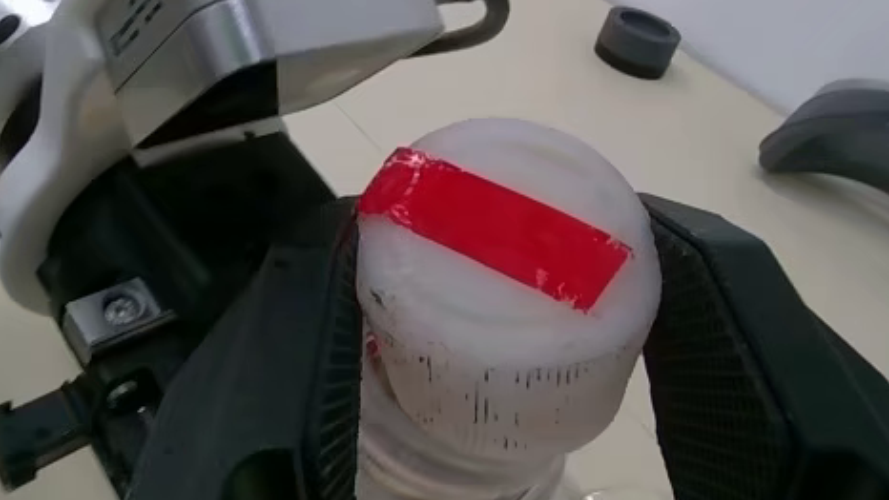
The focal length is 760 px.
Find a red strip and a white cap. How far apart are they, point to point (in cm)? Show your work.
Red strip: pixel (517, 235), depth: about 8.2 cm
White cap: pixel (500, 369), depth: about 7.6 cm
Difference in the image plane: about 1.3 cm
Depth difference = 8.2 - 7.6 = 0.6 cm
Total distance = sqrt(difference in the image plane^2 + depth difference^2) = sqrt(1.3^2 + 0.6^2) = 1.4 cm
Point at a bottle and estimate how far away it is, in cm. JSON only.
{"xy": [510, 271], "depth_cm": 8.0}
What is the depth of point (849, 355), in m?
0.066
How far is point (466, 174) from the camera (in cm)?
8.7
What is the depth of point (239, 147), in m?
0.149
